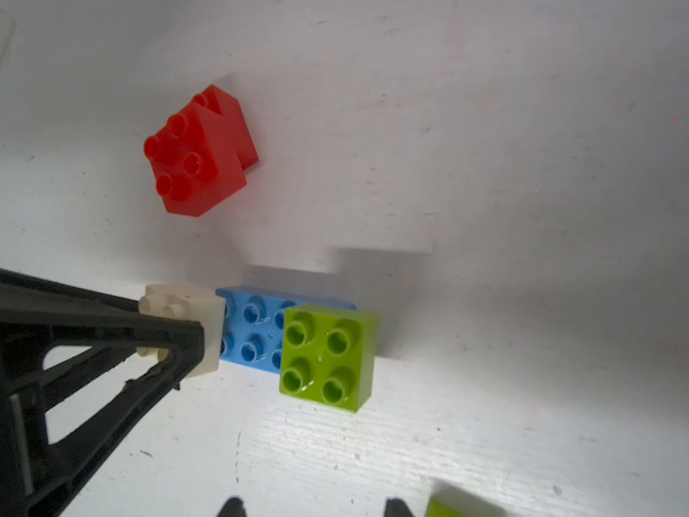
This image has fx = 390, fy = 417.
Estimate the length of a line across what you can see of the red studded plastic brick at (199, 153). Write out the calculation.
Real size ≈ 4.9 cm
Edges: (156, 183), (245, 123)
Size in the image = √((245 − 156)² + (183 − 123)²) = 107 px
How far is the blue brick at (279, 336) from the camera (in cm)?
15.6
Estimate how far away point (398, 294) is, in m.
0.16
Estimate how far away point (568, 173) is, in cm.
13.7
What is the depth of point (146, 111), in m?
0.21
